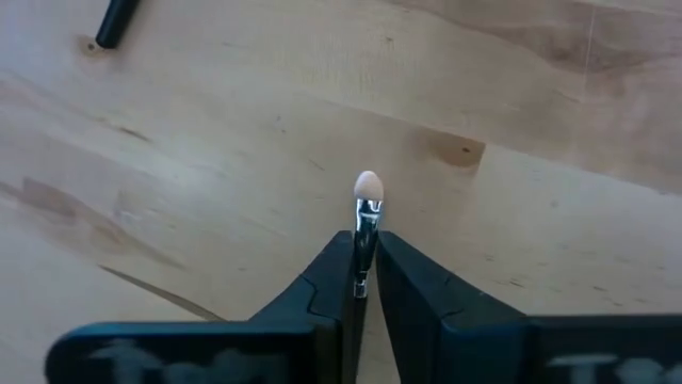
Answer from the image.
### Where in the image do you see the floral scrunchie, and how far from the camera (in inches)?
No floral scrunchie in this image.

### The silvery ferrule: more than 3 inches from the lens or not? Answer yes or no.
Yes.

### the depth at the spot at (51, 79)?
About 5.3 inches.

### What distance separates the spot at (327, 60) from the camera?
About 4.2 inches.

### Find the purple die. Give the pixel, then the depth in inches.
Not in this picture.

